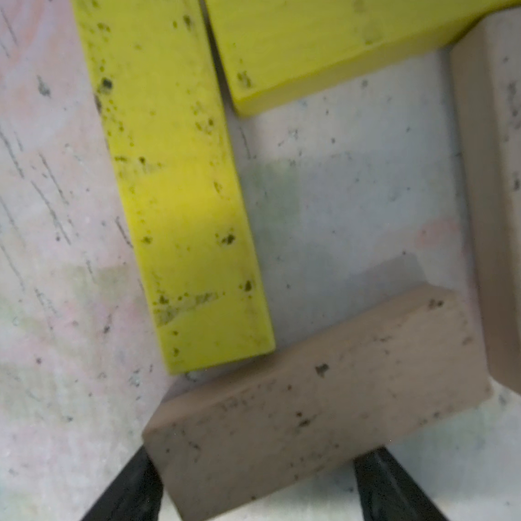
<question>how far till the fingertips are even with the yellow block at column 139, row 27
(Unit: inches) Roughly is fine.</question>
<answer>1 in</answer>
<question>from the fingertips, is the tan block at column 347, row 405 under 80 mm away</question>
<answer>yes</answer>
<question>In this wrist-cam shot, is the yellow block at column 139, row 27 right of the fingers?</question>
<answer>no</answer>
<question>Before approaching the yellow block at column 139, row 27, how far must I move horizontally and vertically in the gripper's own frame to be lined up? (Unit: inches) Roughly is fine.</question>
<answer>left: 1 in, up: 4 in</answer>
